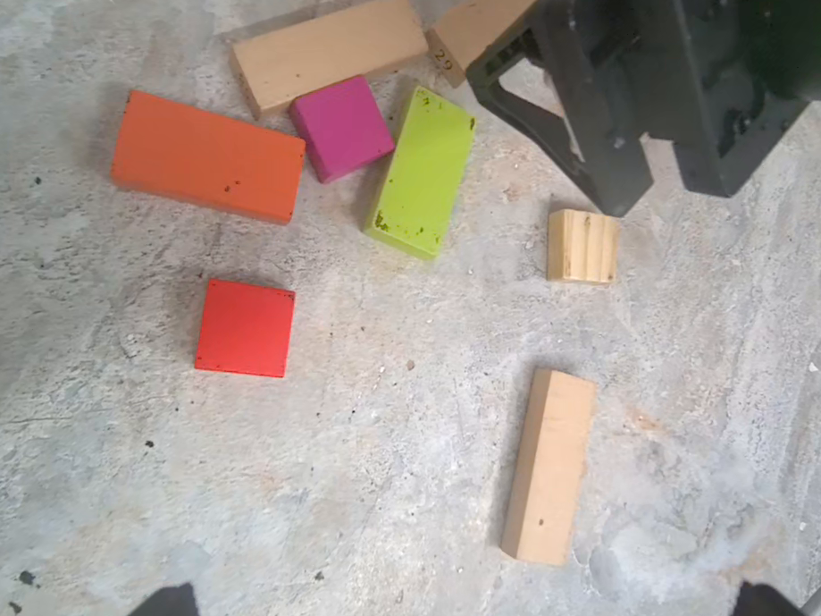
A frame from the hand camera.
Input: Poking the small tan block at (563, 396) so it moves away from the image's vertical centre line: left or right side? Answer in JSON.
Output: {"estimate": "left"}
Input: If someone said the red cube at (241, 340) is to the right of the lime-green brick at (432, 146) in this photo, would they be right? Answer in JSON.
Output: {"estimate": "no"}
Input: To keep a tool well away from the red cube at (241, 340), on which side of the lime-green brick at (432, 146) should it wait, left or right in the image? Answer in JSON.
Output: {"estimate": "right"}
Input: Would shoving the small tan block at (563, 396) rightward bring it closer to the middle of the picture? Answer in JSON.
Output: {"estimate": "no"}
